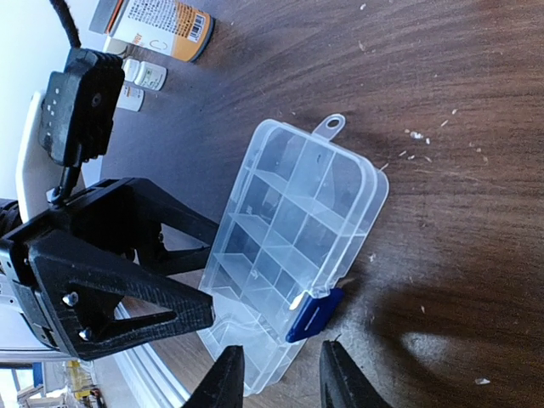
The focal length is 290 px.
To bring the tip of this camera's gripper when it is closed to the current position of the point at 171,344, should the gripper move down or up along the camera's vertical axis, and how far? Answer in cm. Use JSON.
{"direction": "down", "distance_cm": 7.6}

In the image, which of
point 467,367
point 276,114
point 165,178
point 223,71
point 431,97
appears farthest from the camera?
point 165,178

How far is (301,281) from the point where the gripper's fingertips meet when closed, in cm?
3.5

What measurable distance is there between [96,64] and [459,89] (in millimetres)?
146

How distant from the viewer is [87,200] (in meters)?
0.133

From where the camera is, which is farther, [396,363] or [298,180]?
[298,180]

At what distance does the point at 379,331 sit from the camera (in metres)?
0.099

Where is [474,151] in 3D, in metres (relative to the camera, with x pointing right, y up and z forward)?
(0.067, 0.017, 0.081)

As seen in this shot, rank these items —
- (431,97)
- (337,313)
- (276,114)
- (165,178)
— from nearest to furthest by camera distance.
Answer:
(431,97) < (337,313) < (276,114) < (165,178)

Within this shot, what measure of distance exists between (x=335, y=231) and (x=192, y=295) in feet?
0.204

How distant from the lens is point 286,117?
0.149 meters

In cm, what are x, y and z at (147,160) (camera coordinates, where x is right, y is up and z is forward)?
(-15.1, 4.9, 31.3)

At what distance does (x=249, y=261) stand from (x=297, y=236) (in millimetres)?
32

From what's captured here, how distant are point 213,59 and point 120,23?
0.089 meters

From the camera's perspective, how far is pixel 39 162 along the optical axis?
0.112 m

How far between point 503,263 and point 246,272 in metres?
0.115

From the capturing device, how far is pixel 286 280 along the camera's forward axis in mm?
126

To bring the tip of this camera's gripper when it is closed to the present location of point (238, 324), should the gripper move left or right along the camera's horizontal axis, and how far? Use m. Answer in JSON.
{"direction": "left", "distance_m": 0.022}

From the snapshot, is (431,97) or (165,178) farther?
(165,178)

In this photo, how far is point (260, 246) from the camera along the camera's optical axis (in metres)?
0.140

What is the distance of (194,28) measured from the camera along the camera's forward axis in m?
0.217

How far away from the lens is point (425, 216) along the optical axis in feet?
0.304

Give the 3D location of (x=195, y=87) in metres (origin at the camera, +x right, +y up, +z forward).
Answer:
(-0.071, 0.101, 0.237)

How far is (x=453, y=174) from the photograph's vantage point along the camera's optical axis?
0.282ft

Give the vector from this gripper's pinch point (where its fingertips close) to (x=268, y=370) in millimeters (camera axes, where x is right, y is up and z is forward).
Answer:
(-5, -23, 26)

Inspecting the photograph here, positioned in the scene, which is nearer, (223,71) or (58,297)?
(58,297)

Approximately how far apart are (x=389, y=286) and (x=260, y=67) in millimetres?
147
